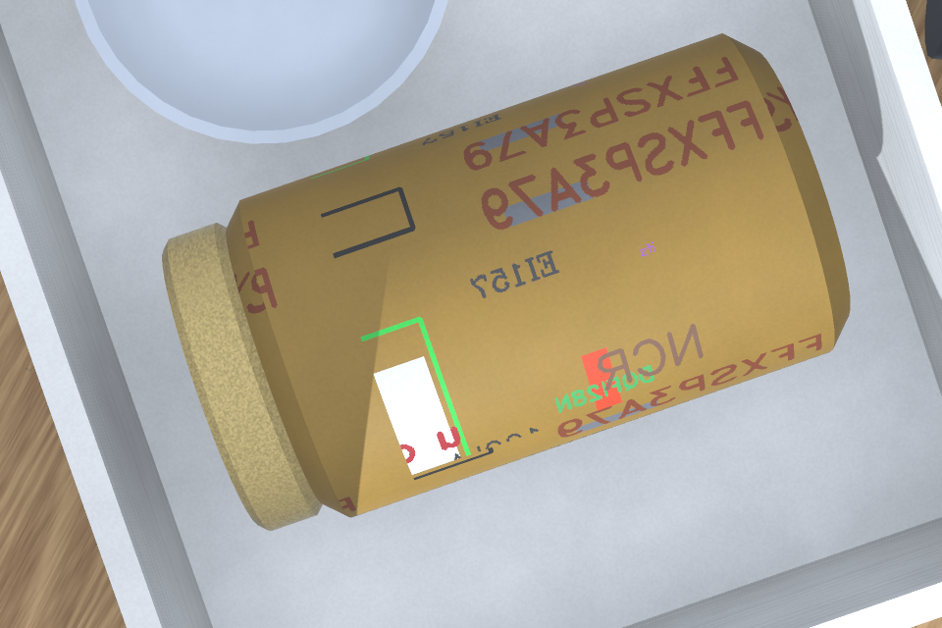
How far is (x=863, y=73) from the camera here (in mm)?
546

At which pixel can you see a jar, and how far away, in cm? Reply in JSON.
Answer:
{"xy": [509, 285], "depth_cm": 51.0}

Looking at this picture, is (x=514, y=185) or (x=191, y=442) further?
(x=191, y=442)

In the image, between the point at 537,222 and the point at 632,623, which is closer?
the point at 537,222

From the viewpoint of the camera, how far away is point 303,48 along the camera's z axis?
0.579 meters

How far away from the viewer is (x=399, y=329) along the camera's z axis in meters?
0.510

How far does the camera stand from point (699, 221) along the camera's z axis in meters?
0.510

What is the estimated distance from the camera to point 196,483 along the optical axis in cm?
58.7

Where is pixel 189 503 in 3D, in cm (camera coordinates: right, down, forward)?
(-6.8, 4.6, 58.7)

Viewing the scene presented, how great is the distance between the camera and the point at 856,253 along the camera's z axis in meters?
0.587

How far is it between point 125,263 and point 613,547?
0.137 metres

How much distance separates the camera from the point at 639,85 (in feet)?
1.729

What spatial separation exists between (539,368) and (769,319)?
0.167ft

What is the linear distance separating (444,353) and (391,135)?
0.090 meters

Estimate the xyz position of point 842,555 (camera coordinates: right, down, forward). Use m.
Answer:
(0.090, 0.058, 0.584)

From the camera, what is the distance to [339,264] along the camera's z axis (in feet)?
1.684
